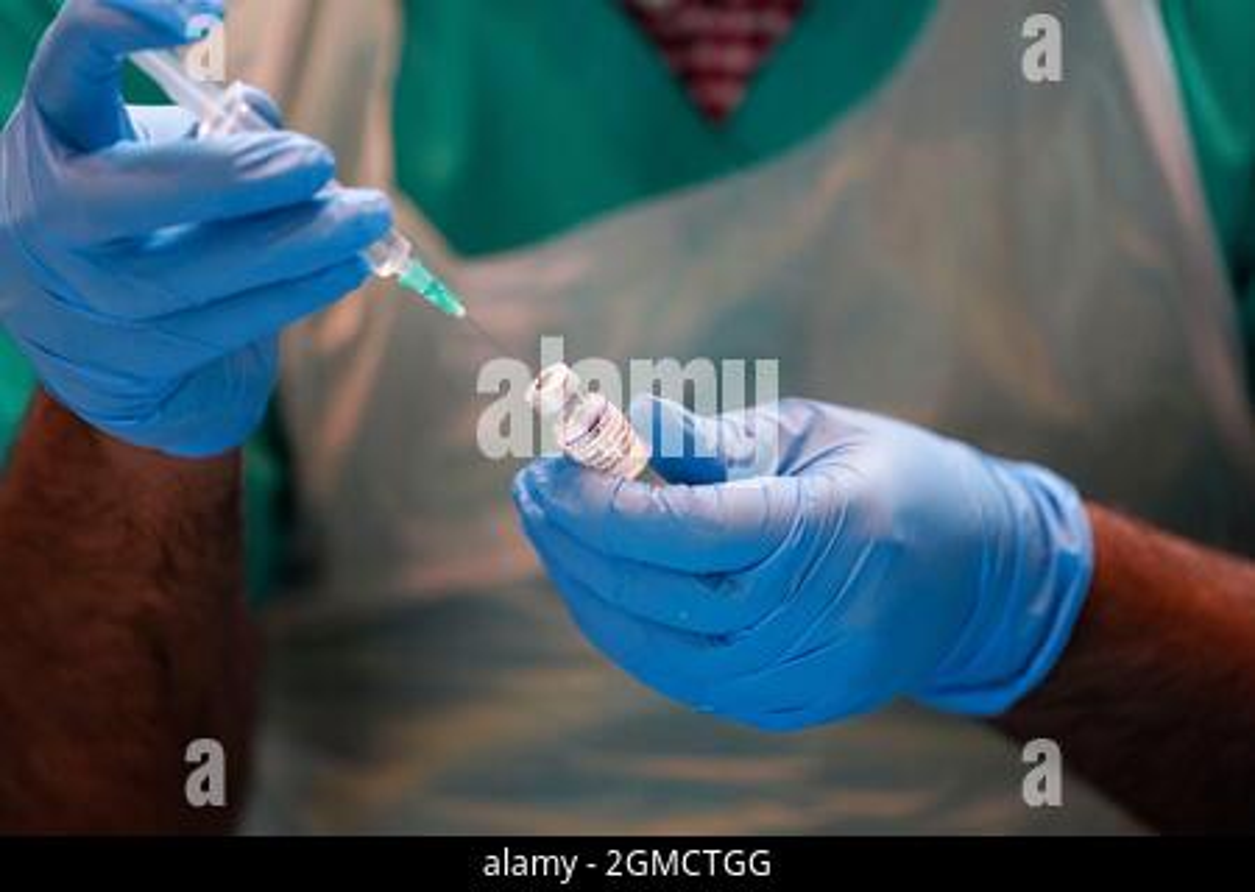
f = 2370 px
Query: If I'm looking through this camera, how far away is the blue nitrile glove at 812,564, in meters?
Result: 0.645 meters
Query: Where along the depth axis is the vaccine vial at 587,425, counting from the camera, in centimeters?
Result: 62.5 centimeters
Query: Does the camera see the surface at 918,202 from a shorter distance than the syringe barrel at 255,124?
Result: No
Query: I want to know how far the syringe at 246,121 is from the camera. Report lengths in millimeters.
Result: 611 millimeters
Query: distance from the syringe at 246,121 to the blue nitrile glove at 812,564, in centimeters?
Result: 19.2 centimeters
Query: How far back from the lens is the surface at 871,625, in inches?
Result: 25.8 inches
